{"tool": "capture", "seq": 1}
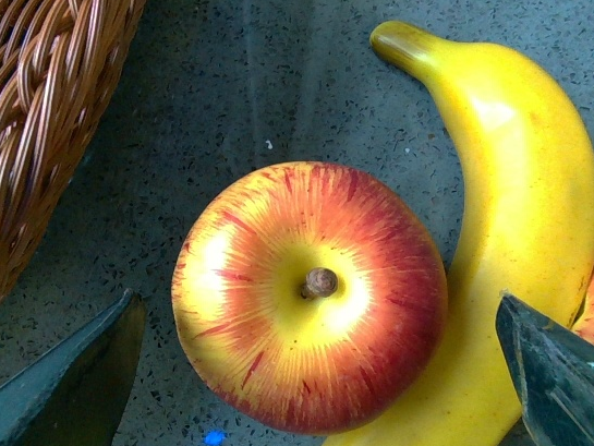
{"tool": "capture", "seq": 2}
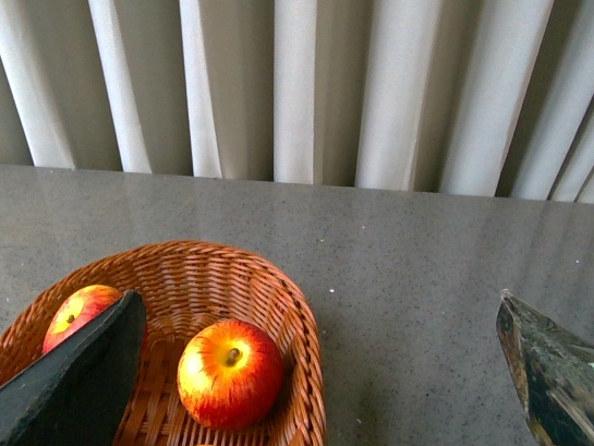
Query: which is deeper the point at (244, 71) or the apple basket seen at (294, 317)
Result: the point at (244, 71)
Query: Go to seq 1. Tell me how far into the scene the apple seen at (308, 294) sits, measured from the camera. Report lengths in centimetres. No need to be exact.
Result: 11 centimetres
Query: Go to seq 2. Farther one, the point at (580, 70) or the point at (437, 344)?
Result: the point at (580, 70)
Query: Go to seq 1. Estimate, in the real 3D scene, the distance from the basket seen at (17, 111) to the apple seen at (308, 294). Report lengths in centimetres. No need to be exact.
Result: 8 centimetres
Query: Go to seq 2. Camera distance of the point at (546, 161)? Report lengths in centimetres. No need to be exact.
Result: 63 centimetres
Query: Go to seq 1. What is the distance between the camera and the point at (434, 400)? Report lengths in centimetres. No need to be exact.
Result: 12 centimetres
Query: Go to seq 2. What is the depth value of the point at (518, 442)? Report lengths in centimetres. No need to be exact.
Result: 34 centimetres
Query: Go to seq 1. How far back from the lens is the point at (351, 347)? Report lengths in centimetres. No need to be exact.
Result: 10 centimetres
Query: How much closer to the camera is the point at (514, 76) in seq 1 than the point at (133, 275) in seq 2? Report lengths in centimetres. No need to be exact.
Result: 25 centimetres
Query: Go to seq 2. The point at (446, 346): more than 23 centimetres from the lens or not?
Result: yep
